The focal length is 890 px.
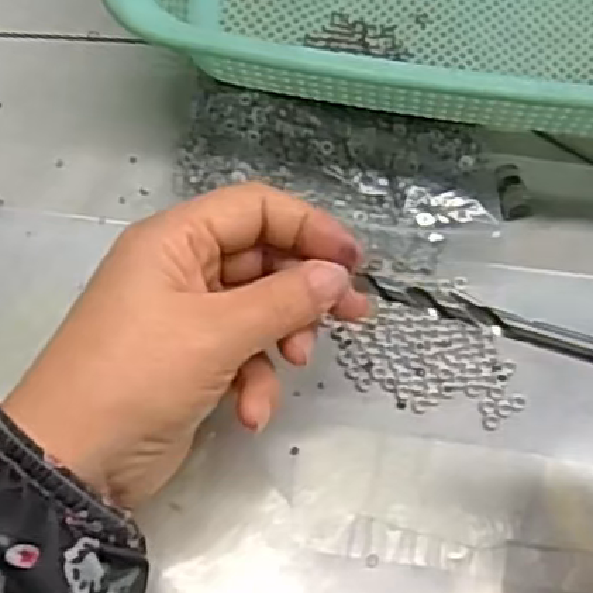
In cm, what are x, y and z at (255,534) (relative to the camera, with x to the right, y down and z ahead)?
(-1.4, 8.1, 31.8)

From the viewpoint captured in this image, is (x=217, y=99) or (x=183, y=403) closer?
(x=183, y=403)

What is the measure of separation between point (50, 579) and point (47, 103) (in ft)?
0.782

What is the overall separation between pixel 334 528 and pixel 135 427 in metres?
0.098

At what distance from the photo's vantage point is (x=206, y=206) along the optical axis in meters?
0.282

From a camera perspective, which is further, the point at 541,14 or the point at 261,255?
the point at 541,14

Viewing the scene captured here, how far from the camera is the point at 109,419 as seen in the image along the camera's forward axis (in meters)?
0.249

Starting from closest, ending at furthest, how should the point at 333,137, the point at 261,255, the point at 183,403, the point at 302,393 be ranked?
1. the point at 183,403
2. the point at 261,255
3. the point at 302,393
4. the point at 333,137

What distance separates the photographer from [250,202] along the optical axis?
28.5cm

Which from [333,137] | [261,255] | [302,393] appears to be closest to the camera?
[261,255]

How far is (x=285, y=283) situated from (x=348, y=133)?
0.444ft

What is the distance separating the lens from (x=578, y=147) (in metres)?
0.399

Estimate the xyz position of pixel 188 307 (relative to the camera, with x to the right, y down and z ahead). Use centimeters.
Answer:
(-3.1, 0.3, 26.3)

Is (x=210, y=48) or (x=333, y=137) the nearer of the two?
(x=210, y=48)

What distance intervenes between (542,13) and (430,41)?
2.26 inches

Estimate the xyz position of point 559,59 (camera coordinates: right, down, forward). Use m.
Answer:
(0.123, -0.111, 0.399)

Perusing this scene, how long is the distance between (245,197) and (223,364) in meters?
0.056

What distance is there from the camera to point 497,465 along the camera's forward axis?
0.325m

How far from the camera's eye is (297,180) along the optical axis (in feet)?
1.253

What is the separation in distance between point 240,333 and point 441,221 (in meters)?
0.134

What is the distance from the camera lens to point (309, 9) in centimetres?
41.2

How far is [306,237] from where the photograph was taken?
0.290m

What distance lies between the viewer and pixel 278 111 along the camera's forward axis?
39.4 cm
